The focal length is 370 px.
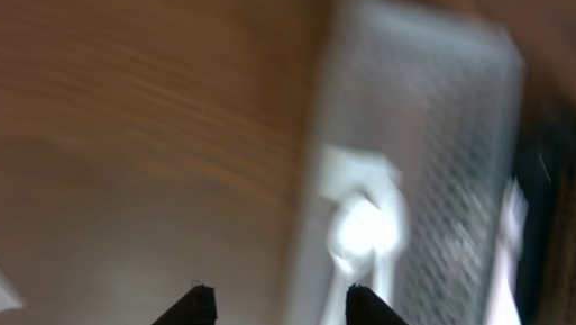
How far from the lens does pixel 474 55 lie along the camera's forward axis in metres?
0.36

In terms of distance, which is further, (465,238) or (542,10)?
(542,10)

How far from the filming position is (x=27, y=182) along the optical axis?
0.925 feet

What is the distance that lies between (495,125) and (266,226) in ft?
0.80

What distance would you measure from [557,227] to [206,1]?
373mm

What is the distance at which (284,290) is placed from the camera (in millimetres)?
317

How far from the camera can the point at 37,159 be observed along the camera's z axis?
284 millimetres

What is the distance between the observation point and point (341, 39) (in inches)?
13.31

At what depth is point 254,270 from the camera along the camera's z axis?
31.3 cm

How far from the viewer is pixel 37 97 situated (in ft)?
0.94

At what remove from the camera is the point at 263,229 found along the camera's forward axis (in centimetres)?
31.6

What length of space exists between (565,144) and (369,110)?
177mm

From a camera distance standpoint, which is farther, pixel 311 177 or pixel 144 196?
pixel 311 177

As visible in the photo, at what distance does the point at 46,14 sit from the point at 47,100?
0.07m

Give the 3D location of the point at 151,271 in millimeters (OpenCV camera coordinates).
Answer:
(-115, 91, 297)

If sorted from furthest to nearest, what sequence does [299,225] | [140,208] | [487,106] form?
[487,106] → [299,225] → [140,208]

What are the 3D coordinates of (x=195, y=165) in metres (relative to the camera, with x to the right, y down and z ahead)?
(-0.079, 0.003, 0.308)

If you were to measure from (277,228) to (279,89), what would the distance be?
0.12m

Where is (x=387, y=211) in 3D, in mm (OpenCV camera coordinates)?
(92, 46, 337)

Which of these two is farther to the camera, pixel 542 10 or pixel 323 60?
pixel 542 10

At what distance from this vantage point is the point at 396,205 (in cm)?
33.9

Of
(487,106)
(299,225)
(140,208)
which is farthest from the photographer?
(487,106)

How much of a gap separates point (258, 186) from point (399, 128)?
0.14 metres
